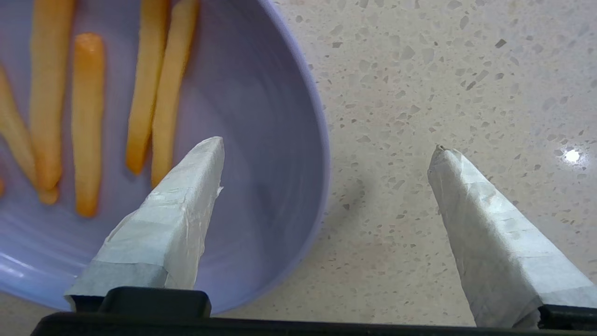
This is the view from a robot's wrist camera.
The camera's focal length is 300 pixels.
> The spot at <464, 96>: less than 0.18 m from camera? (yes/no)
Yes
> How far is it from the bare speckled countertop near <443, 70> over to the spot at <390, 242>?
0.099 m
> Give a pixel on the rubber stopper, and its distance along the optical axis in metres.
I don't see a rubber stopper.
> Distance between the spot at <126, 149> and the spot at <298, 138> please
0.083 m
